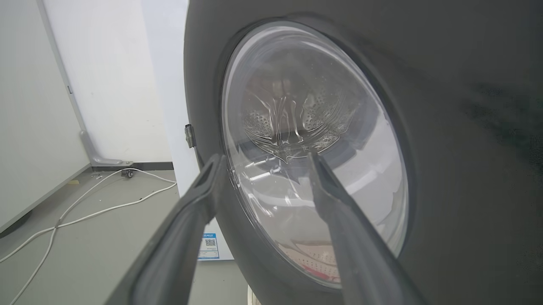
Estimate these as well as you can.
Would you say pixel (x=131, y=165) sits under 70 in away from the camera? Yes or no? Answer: yes
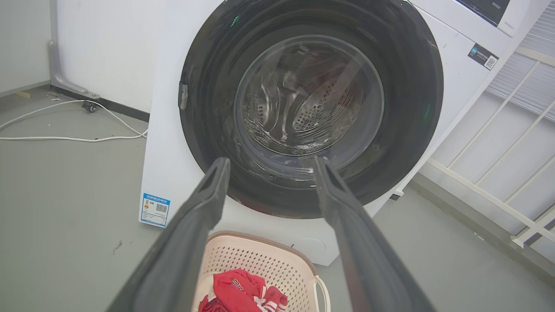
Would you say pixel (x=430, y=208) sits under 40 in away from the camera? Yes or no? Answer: no
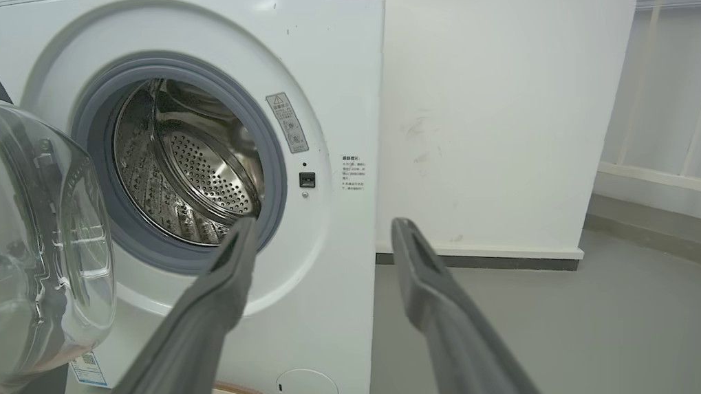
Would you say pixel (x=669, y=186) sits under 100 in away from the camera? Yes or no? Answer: yes
